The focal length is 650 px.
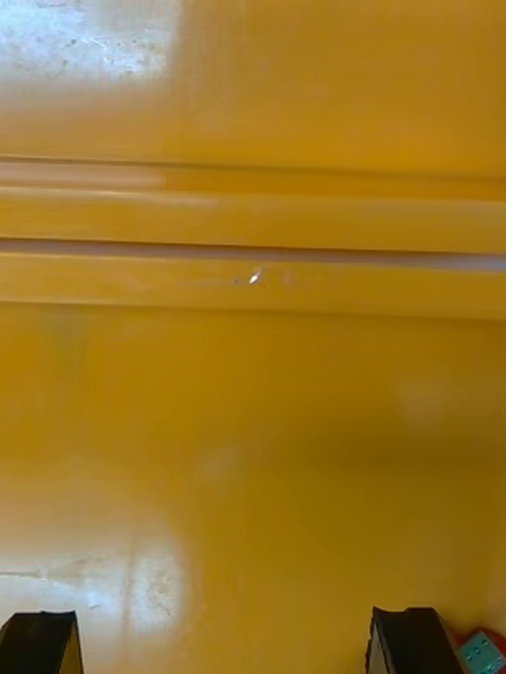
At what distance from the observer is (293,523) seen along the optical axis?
11.03 inches

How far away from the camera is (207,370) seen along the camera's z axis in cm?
25.7

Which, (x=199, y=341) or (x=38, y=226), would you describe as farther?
(x=199, y=341)

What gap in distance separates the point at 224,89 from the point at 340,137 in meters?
0.046

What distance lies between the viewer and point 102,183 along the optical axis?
23.0cm

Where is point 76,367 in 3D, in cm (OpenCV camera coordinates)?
(-7.0, 1.2, 25.3)

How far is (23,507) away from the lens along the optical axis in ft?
0.883

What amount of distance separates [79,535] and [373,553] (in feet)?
0.421

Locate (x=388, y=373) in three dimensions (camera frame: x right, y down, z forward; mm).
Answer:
(55, 15, 264)

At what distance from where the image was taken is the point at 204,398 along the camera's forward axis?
261 millimetres

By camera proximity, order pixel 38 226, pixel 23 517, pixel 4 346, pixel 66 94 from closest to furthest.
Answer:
pixel 38 226 < pixel 66 94 < pixel 4 346 < pixel 23 517

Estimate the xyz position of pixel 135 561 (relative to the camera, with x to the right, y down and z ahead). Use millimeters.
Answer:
(-51, 97, 280)

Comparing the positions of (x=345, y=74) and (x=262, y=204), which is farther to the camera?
(x=345, y=74)

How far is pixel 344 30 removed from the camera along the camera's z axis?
0.226m

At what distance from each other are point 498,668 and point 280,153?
251 mm

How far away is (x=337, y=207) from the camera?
180mm

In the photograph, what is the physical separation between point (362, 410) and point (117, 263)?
0.130m

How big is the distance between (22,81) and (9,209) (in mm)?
74

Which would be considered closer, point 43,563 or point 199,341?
point 199,341

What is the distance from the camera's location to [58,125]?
228 millimetres

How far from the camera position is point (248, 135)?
0.234m

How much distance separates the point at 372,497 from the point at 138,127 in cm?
17.8

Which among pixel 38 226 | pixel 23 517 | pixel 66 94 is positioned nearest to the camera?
pixel 38 226
